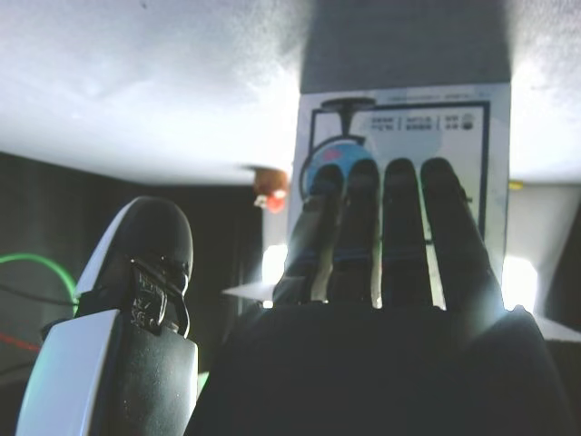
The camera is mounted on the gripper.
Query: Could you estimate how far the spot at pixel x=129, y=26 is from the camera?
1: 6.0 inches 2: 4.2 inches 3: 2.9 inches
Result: 1
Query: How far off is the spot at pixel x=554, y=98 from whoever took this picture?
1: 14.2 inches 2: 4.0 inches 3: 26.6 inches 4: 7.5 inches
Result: 4
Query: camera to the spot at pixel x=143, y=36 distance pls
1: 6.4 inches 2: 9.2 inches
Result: 1
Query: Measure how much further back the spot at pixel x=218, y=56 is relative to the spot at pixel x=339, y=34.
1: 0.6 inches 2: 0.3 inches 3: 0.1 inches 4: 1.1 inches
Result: 4
